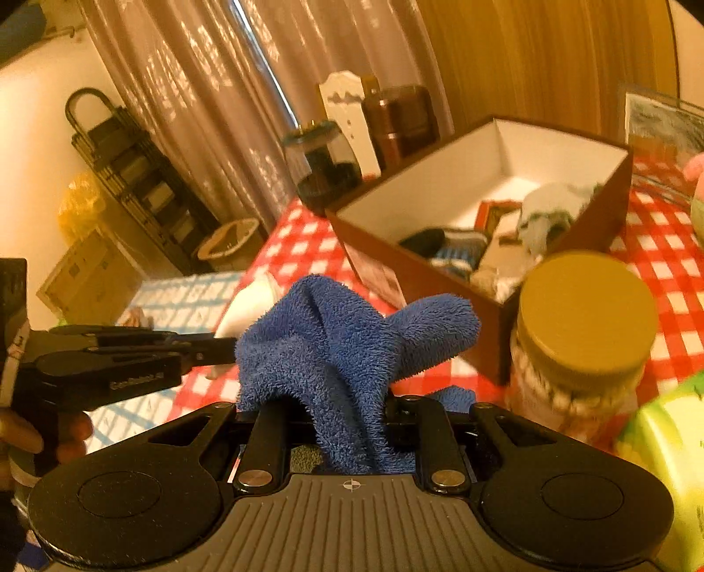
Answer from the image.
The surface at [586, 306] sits 15.2 centimeters from the camera.
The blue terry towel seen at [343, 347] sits 11.8 centimeters from the camera.
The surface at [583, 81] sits 36.5 centimeters from the camera.
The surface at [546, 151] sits 39.6 centimeters from the camera.
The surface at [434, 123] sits 43.5 centimeters from the camera.
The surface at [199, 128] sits 154.4 centimeters from the camera.
